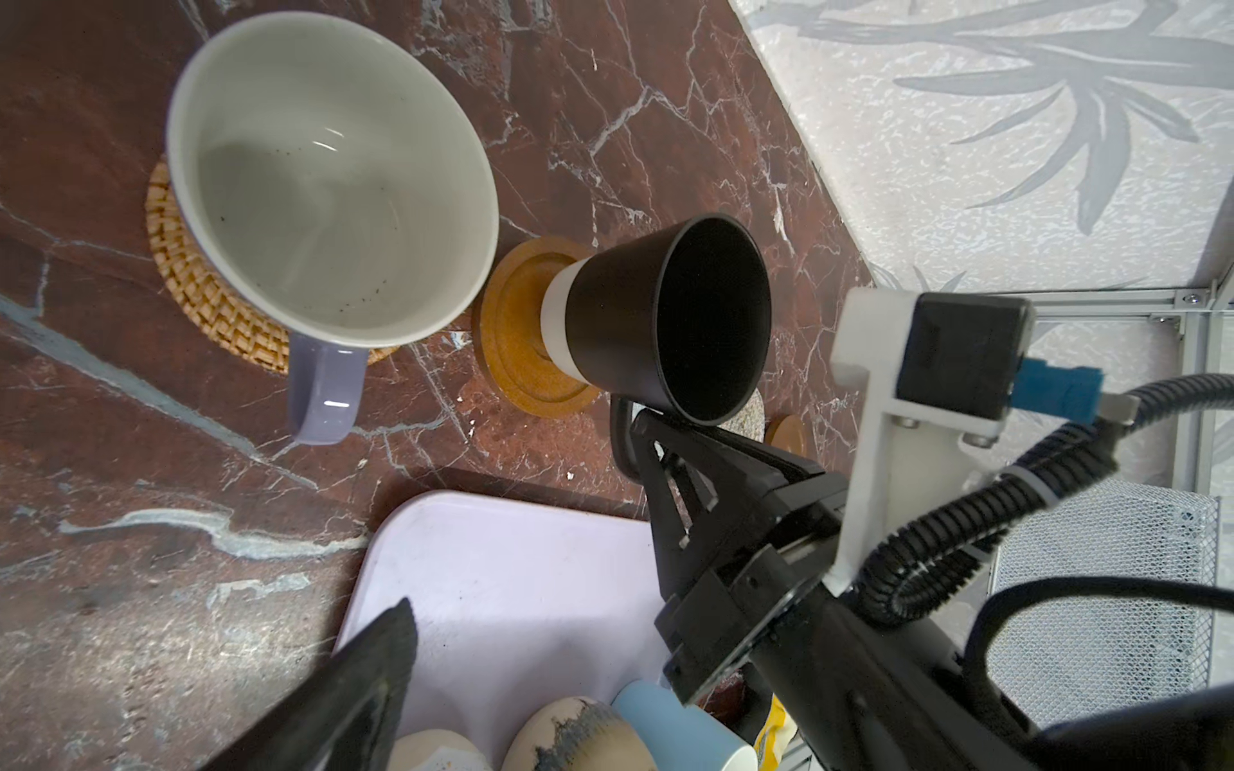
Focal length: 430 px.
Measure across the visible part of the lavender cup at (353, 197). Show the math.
Real span ~ 8.7 cm
Opposite edges: (214, 270), (476, 134)
Span in the image = sqrt((476 - 214)**2 + (270 - 134)**2) = 295 px
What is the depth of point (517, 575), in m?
0.290
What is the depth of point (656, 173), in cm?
35.0
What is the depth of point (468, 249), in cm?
16.4
